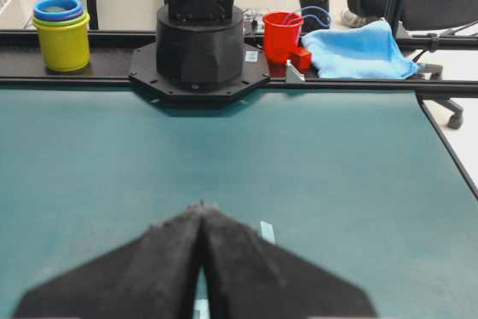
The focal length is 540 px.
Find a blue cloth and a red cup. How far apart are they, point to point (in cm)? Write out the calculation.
Blue cloth: at (359, 50), depth ≈ 86.0 cm
Red cup: at (282, 35), depth ≈ 79.2 cm
Offset across the image ≈ 13.4 cm
Depth offset = 86.0 − 79.2 = 6.8 cm
Total distance = √(offset across the image² + depth offset²) = √(13.4² + 6.8²) = 15.0 cm
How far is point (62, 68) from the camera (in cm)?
80.4
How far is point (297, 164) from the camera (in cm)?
62.6
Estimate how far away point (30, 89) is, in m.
0.77
